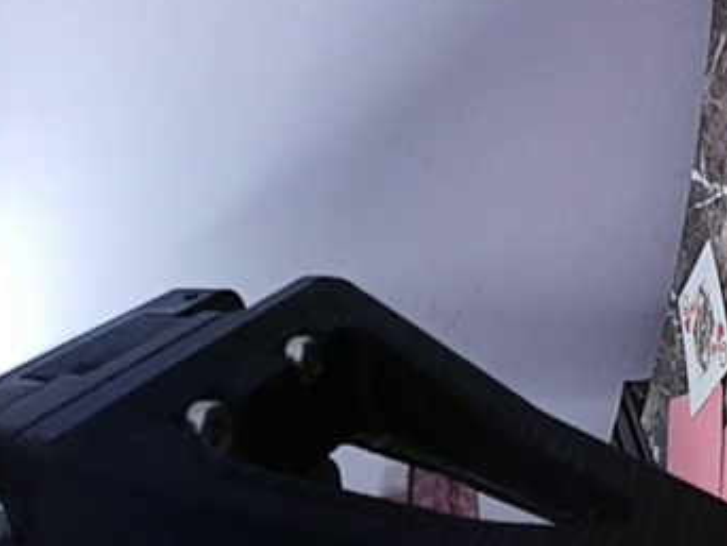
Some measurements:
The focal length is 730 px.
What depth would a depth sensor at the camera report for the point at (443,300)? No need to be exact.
550mm
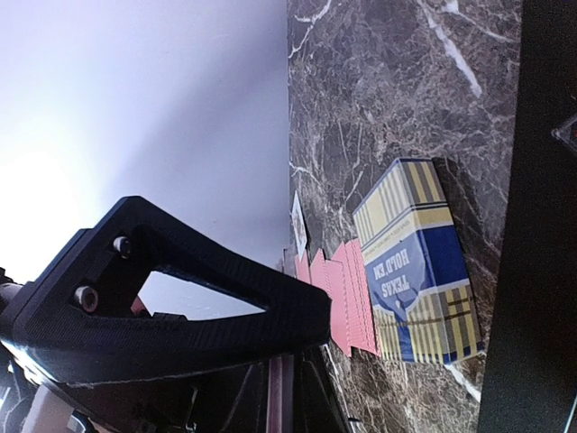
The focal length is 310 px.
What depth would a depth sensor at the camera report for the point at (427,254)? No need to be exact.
114mm
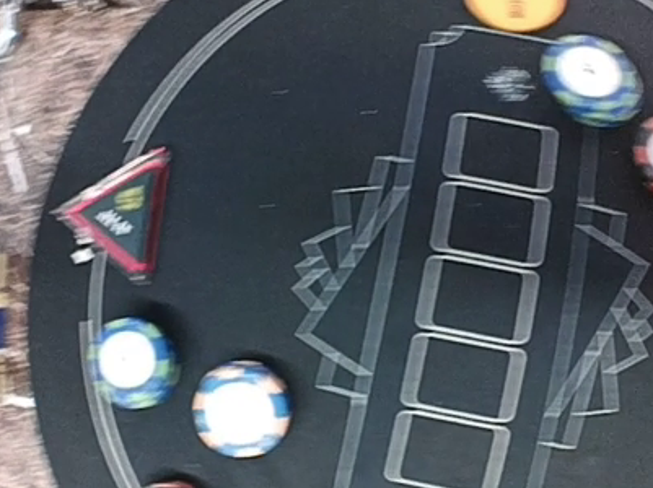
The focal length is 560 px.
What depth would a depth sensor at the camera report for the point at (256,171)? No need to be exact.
272mm
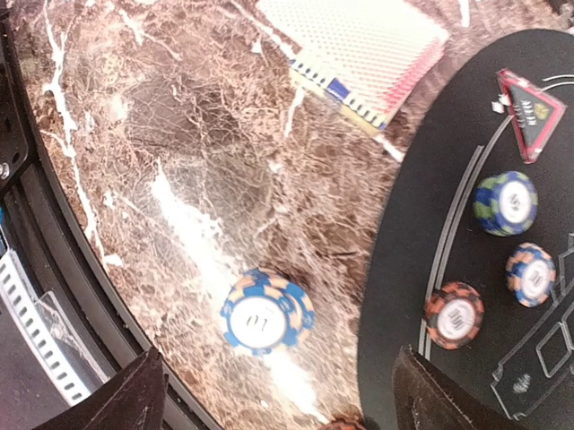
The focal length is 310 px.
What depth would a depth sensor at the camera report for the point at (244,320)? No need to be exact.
149mm
